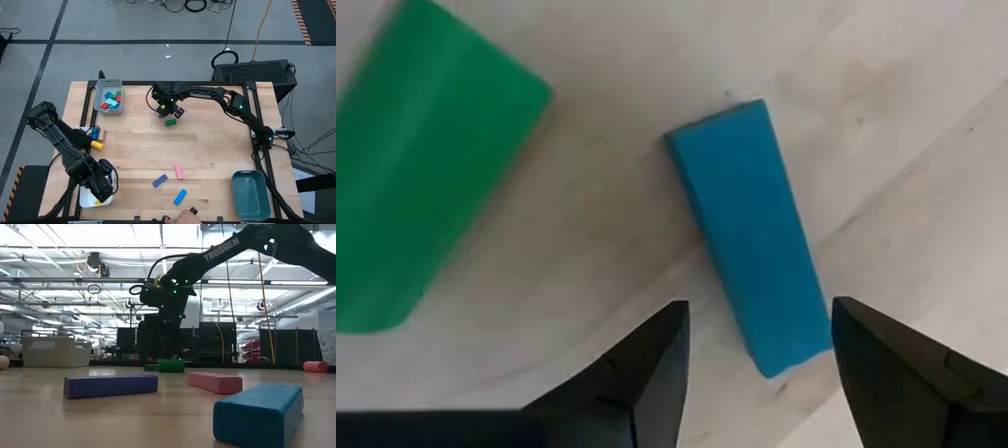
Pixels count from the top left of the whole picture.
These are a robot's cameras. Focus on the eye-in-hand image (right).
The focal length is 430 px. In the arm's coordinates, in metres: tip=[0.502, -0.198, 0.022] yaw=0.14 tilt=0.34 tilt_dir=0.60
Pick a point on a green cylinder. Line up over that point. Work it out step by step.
Green cylinder: pixel (399, 188)
Going straight down, the gripper lands at: (748, 305)
Offset right in the image ≈ -0.073 m
Offset up in the image ≈ 0.034 m
Image right, in the arm's axes = (cos(yaw), sin(yaw)) = (cos(0.14), sin(0.14)) = (0.990, 0.140)
Image up, in the arm's axes = (-sin(yaw), cos(yaw)) = (-0.140, 0.990)
Move = offset right · image right + offset up · image up = -0.073 · (0.990, 0.140) + 0.034 · (-0.140, 0.990) = (-0.077, 0.023) m
Goal = tip + move = (0.502, -0.198) + (-0.077, 0.023) = (0.425, -0.175) m
Distance to move = √((-0.077)² + 0.023²) = 0.080 m
Lined up before moving (within 0.02 m)? 0.080 ≥ 0.02, so no
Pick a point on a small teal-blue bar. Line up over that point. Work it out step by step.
Small teal-blue bar: pixel (750, 230)
Going straight down, the gripper lands at: (748, 305)
Offset right in the image ≈ 0.001 m
Offset up in the image ≈ 0.020 m
Image right, in the arm's axes = (cos(yaw), sin(yaw)) = (cos(0.14), sin(0.14)) = (0.990, 0.140)
Image up, in the arm's axes = (-sin(yaw), cos(yaw)) = (-0.140, 0.990)
Move = offset right · image right + offset up · image up = 0.001 · (0.990, 0.140) + 0.020 · (-0.140, 0.990) = (-0.002, 0.020) m
Goal = tip + move = (0.502, -0.198) + (-0.002, 0.020) = (0.500, -0.178) m
Distance to move = √((-0.002)² + 0.020²) = 0.02010 m
Lined up before moving (within 0.02 m)? 0.02010 ≥ 0.02, so no
